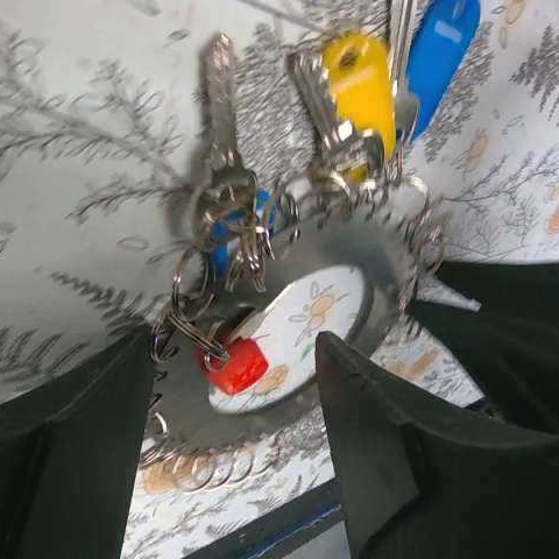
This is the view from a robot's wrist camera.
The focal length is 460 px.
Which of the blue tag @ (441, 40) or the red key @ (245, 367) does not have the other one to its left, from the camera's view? the red key
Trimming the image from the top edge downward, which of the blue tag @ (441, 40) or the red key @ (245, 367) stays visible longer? the red key
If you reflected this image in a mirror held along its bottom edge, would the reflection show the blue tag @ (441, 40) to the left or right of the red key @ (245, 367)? right
